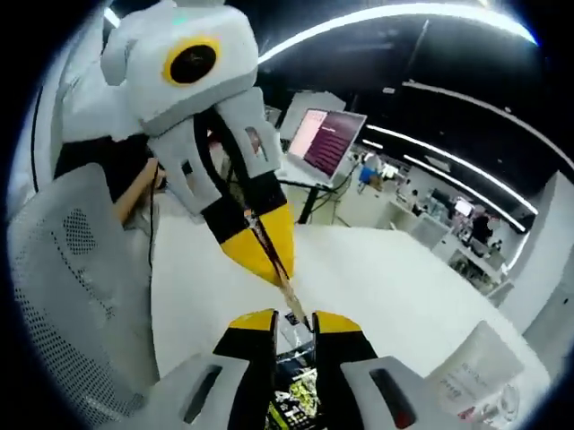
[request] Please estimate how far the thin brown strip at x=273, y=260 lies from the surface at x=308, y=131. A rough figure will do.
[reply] 28 in
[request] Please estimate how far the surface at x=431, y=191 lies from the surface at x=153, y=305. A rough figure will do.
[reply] 221 in
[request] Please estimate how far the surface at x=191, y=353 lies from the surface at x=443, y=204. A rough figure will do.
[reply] 213 in
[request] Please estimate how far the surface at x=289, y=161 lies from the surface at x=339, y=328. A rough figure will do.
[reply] 26 in
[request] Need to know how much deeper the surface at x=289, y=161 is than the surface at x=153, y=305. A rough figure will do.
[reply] 20 in
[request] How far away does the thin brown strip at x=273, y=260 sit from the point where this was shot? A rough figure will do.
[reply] 4 in
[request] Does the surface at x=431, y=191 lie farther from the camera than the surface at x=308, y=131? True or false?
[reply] True
